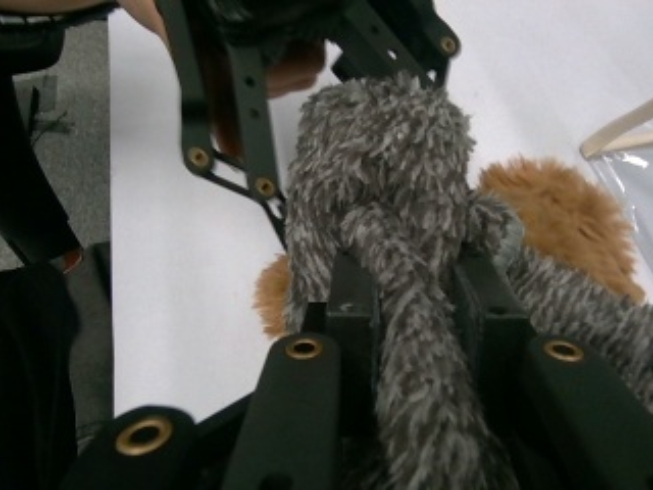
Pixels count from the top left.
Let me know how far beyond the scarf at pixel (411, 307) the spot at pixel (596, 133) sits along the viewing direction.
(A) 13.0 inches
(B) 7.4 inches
B
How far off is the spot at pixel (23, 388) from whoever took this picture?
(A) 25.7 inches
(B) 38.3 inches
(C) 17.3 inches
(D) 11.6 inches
D
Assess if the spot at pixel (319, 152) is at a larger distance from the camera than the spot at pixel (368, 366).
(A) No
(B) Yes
B
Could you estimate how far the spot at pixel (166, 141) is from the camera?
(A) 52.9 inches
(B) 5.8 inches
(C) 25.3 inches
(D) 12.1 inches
D
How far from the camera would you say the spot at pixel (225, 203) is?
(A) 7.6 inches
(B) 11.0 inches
B
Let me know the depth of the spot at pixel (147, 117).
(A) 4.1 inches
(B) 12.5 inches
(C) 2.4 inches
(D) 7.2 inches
B
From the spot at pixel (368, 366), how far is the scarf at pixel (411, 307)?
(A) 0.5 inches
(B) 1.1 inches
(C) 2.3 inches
A
